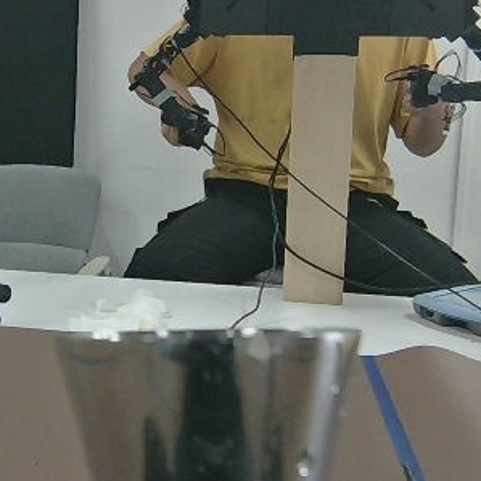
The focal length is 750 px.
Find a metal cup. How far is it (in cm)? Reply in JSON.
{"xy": [209, 427], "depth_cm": 19.3}
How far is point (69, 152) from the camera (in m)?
2.452
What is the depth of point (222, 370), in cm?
19.0
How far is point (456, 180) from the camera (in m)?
2.402
